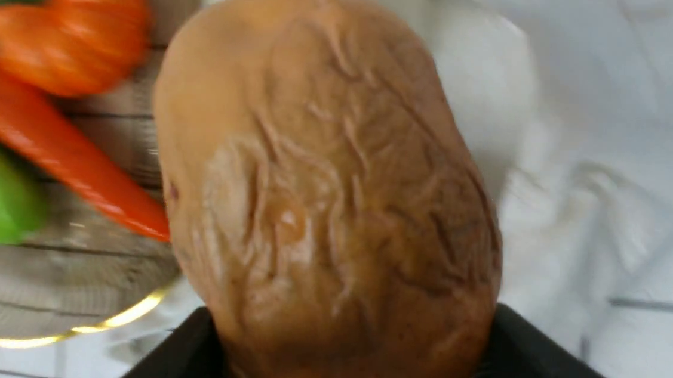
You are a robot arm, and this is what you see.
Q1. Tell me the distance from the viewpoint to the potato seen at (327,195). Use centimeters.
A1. Its depth is about 8.6 centimeters.

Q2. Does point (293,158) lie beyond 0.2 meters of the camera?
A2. No

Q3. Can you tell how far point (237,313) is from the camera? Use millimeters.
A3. 89 millimeters from the camera.

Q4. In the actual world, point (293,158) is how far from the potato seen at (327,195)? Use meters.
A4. Approximately 0.008 meters.

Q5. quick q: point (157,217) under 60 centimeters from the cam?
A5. Yes

